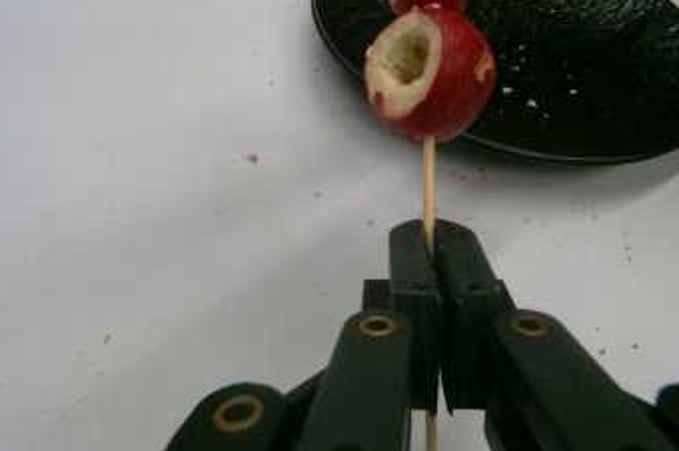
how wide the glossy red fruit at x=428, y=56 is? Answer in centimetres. Roughly 2.6 centimetres.
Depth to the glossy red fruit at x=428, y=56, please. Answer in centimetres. Roughly 8.9 centimetres.
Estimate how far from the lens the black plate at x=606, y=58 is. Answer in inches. Roughly 9.1 inches.
